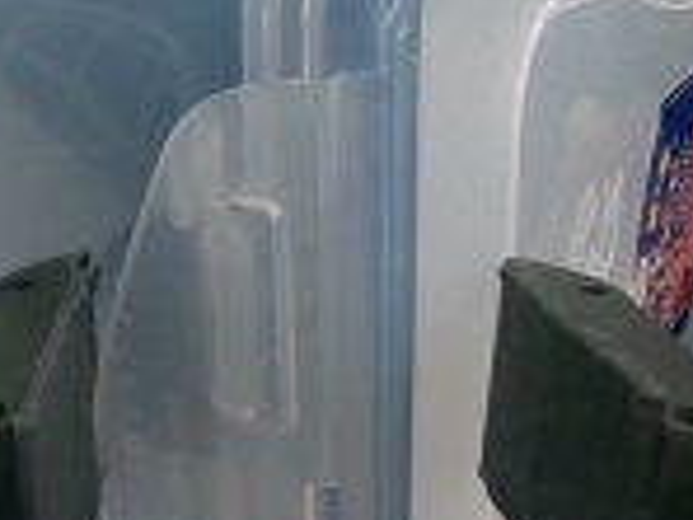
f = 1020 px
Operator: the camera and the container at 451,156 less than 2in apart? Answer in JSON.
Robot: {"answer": false}
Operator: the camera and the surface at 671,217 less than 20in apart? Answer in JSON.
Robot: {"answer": true}
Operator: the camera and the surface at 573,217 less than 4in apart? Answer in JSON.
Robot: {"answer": false}
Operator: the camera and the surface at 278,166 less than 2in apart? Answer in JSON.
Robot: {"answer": false}
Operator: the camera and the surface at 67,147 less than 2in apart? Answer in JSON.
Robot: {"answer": false}
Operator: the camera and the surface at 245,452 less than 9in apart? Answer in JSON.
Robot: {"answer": true}
